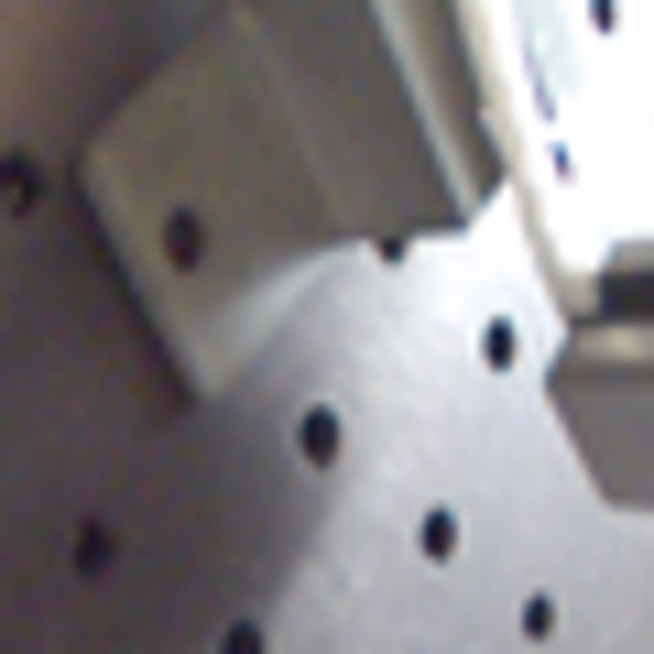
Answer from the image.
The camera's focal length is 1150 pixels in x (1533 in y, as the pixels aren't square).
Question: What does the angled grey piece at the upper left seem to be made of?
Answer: It seems to be made of metal.

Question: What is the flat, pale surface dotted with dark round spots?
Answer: A plate with holes

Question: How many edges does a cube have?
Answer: Twelve

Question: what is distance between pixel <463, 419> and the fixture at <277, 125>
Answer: approximately 47 mm

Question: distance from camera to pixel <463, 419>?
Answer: approximately 174 mm

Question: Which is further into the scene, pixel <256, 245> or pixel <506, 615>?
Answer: pixel <506, 615>

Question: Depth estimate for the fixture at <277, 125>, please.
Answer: approximately 151 mm

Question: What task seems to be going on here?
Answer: Unclear, perhaps assembling parts

